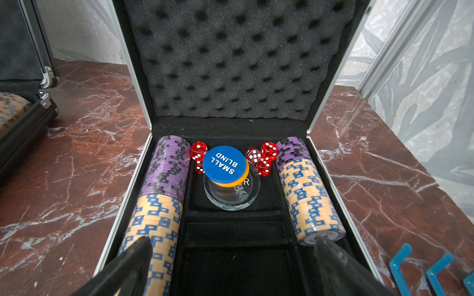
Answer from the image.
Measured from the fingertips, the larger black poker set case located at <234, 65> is 152 millimeters away.
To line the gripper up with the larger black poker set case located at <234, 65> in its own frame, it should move 2 millimeters right and 83 millimeters up.
